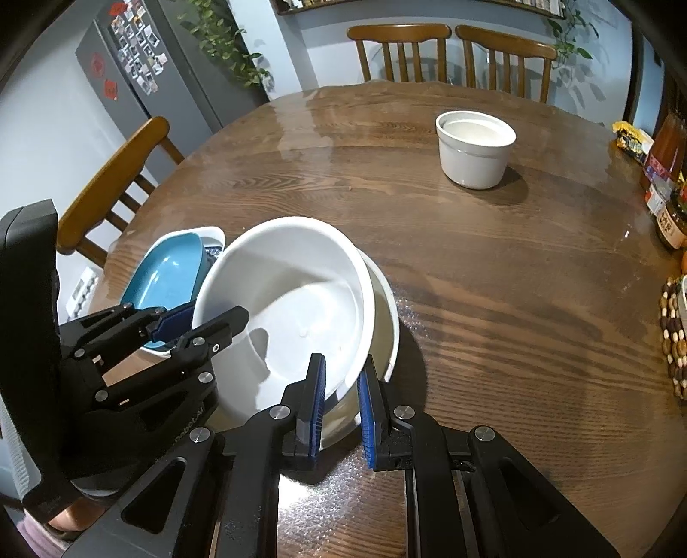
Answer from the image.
From the lens, point (492, 412) is about 142 mm away.
Point (437, 122) lies at a distance from point (506, 298) of about 180 mm.
The camera sees point (515, 444) at a depth of 126 mm.
The depth at point (487, 276) is 190 mm.
Seen from the camera, point (183, 365) lies at a depth of 106 mm.
Of point (437, 122) and point (506, 298), the one sitting further away is point (437, 122).
